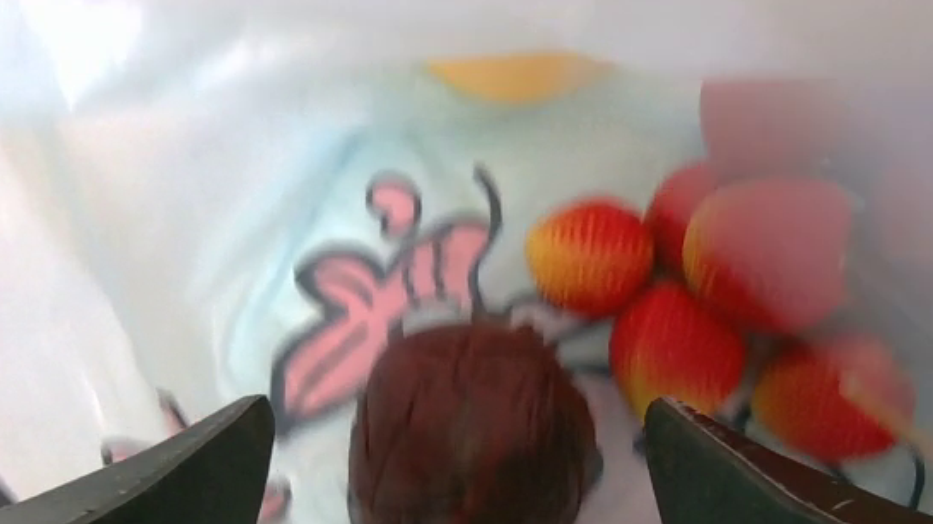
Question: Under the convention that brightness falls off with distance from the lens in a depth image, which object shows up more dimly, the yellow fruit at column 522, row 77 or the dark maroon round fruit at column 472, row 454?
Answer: the yellow fruit

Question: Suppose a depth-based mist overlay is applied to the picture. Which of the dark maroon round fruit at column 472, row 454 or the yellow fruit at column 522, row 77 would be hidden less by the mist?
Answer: the dark maroon round fruit

